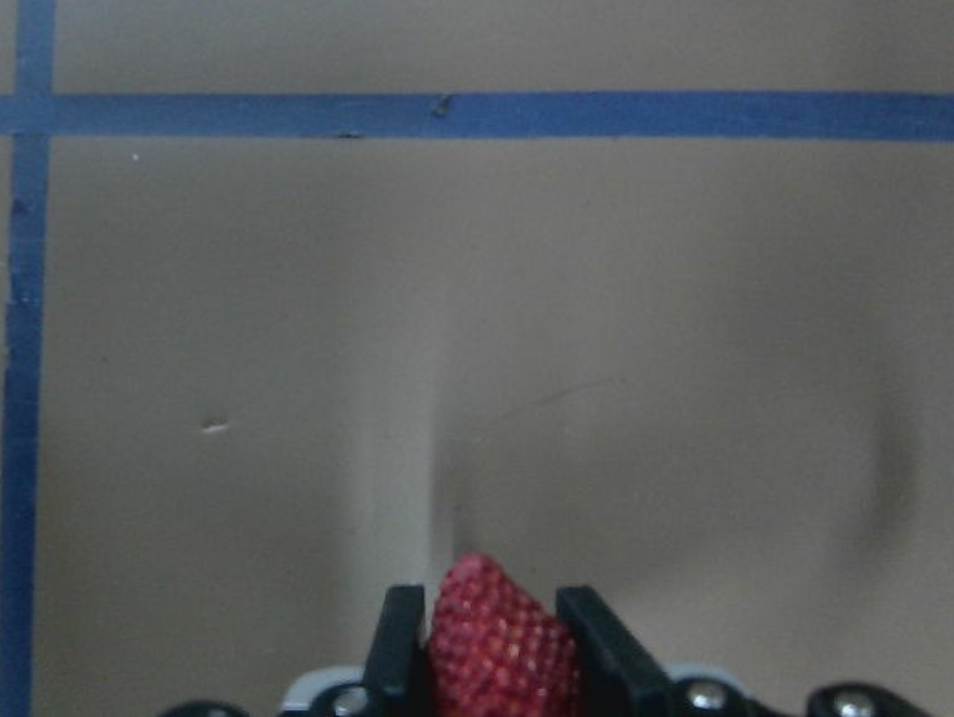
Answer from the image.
claw tip to the red strawberry distance: 3.0cm
